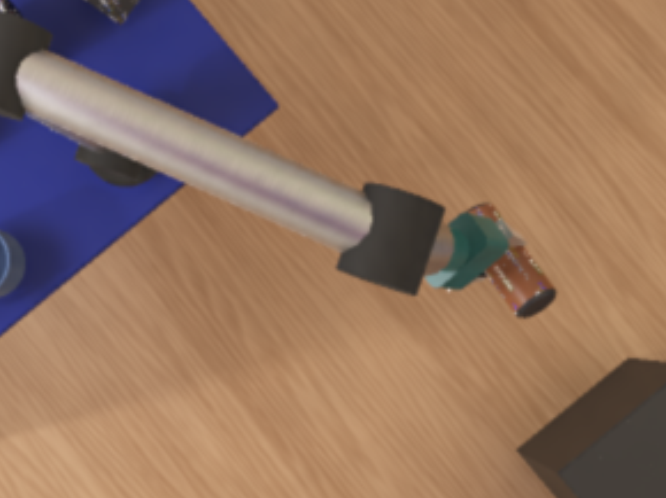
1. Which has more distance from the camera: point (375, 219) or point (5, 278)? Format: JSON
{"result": "point (5, 278)"}
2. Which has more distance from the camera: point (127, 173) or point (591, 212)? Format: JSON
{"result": "point (591, 212)"}
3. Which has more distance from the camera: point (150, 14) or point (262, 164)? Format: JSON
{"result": "point (150, 14)"}
